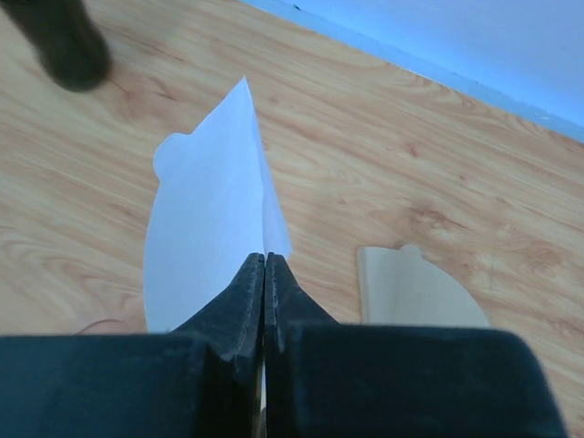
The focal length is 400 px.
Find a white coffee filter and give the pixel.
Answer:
[205, 210]

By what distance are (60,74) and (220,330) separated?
36.9 centimetres

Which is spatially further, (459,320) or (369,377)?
(459,320)

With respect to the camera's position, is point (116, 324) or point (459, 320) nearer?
point (116, 324)

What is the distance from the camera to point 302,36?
1.396ft

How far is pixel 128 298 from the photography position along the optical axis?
1.093ft

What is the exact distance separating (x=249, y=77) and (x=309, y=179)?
12.4 cm

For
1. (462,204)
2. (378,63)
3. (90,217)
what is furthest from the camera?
(378,63)

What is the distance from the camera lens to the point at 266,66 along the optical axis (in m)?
0.410

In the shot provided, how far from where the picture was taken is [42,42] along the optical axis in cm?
30.4

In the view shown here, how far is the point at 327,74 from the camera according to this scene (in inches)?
16.47

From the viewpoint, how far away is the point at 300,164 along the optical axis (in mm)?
388

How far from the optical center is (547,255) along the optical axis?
40.4 centimetres

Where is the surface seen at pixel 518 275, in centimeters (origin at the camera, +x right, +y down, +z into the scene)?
(21.6, 5.4, 39.4)

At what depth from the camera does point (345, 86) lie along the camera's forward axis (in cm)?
41.8

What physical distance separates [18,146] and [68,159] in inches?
1.93

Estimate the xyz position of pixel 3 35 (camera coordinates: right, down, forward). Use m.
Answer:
(-0.290, -0.185, 0.374)

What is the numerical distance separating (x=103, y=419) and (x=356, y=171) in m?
0.379
